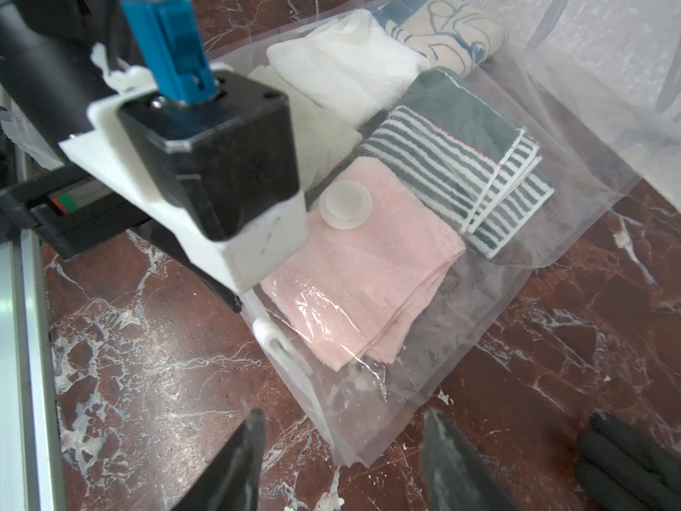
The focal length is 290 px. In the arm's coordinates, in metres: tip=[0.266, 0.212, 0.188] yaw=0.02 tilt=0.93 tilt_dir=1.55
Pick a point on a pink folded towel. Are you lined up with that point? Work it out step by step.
Pink folded towel: at (368, 269)
Where the gripper would land if lowered vertically: (333, 415)
Error right in the picture ≈ 0.029 m
Error up in the picture ≈ 0.116 m
Picture right, in the arm's axes = (cos(yaw), sin(yaw)) = (cos(0.02), sin(0.02)) = (1.000, 0.020)
Picture up, in the arm's axes = (-sin(yaw), cos(yaw)) = (-0.020, 1.000)
Move = error right * picture right + error up * picture up = 0.029 * (1.000, 0.020) + 0.116 * (-0.020, 1.000) = (0.027, 0.117) m
Target = tip + move = (0.266, 0.212) + (0.027, 0.117) = (0.293, 0.329) m
Distance to move = sqrt(0.027^2 + 0.117^2) = 0.120 m
Lined up (within 0.02 m)? 0.120 >= 0.02, so no
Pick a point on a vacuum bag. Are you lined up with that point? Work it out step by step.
Vacuum bag: at (489, 290)
Where the gripper would land if lowered vertically: (333, 415)
Error right in the picture ≈ 0.166 m
Error up in the picture ≈ 0.115 m
Picture right, in the arm's axes = (cos(yaw), sin(yaw)) = (cos(0.02), sin(0.02)) = (1.000, 0.020)
Picture up, in the arm's axes = (-sin(yaw), cos(yaw)) = (-0.020, 1.000)
Move = error right * picture right + error up * picture up = 0.166 * (1.000, 0.020) + 0.115 * (-0.020, 1.000) = (0.164, 0.118) m
Target = tip + move = (0.266, 0.212) + (0.164, 0.118) = (0.430, 0.330) m
Distance to move = sqrt(0.164^2 + 0.118^2) = 0.202 m
Lined up (within 0.02 m)? 0.202 >= 0.02, so no
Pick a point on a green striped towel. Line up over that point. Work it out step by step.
Green striped towel: at (466, 177)
Where the gripper would land if lowered vertically: (333, 415)
Error right in the picture ≈ 0.147 m
Error up in the picture ≈ 0.230 m
Picture right, in the arm's axes = (cos(yaw), sin(yaw)) = (cos(0.02), sin(0.02)) = (1.000, 0.020)
Picture up, in the arm's axes = (-sin(yaw), cos(yaw)) = (-0.020, 1.000)
Move = error right * picture right + error up * picture up = 0.147 * (1.000, 0.020) + 0.230 * (-0.020, 1.000) = (0.142, 0.233) m
Target = tip + move = (0.266, 0.212) + (0.142, 0.233) = (0.408, 0.445) m
Distance to move = sqrt(0.142^2 + 0.233^2) = 0.273 m
Already lined up (within 0.02 m)? 0.273 >= 0.02, so no
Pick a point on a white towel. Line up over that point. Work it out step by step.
White towel: at (342, 75)
Where the gripper would land if lowered vertically: (333, 415)
Error right in the picture ≈ 0.002 m
Error up in the picture ≈ 0.378 m
Picture right, in the arm's axes = (cos(yaw), sin(yaw)) = (cos(0.02), sin(0.02)) = (1.000, 0.020)
Picture up, in the arm's axes = (-sin(yaw), cos(yaw)) = (-0.020, 1.000)
Move = error right * picture right + error up * picture up = 0.002 * (1.000, 0.020) + 0.378 * (-0.020, 1.000) = (-0.006, 0.378) m
Target = tip + move = (0.266, 0.212) + (-0.006, 0.378) = (0.260, 0.590) m
Distance to move = sqrt((-0.006)^2 + 0.378^2) = 0.378 m
Already lined up (within 0.02 m)? 0.378 >= 0.02, so no
